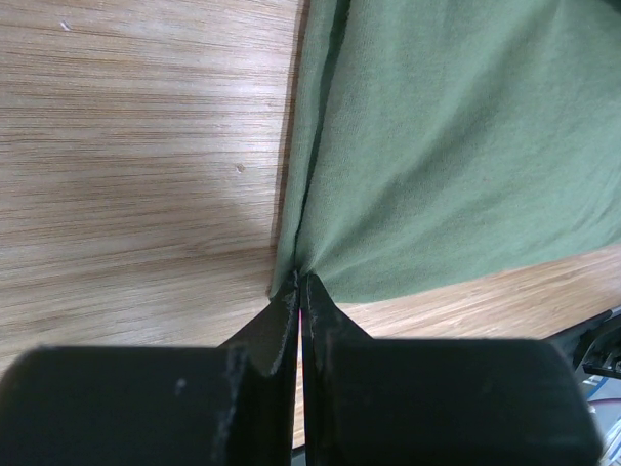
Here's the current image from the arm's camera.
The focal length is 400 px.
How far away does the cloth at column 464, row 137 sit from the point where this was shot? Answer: It's 160 mm away.
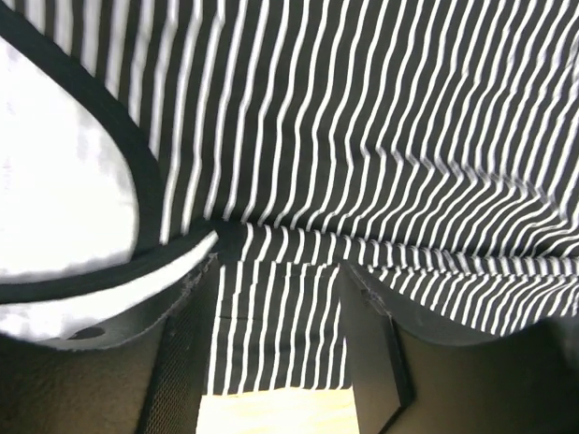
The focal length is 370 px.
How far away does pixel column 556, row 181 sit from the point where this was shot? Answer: It's 246 mm away.
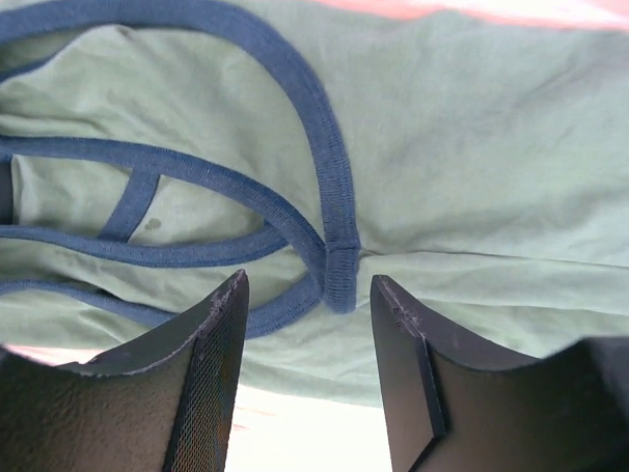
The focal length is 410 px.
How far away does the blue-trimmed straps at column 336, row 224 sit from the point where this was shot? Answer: It's 219 mm away.
